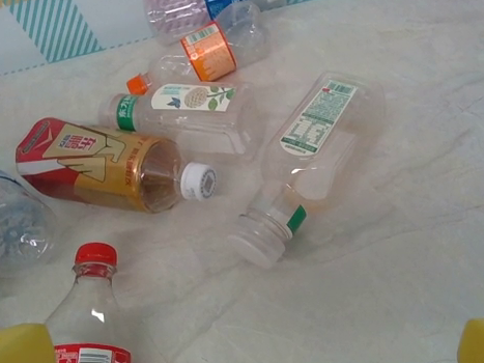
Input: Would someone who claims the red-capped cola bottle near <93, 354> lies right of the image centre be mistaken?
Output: Yes.
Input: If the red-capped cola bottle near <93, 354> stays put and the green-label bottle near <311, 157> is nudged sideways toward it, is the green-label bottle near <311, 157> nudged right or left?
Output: Left.
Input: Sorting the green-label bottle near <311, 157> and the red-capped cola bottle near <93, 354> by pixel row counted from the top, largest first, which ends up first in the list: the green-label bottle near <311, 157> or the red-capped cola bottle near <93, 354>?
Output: The red-capped cola bottle.
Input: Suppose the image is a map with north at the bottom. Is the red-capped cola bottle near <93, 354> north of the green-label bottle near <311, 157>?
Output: Yes.
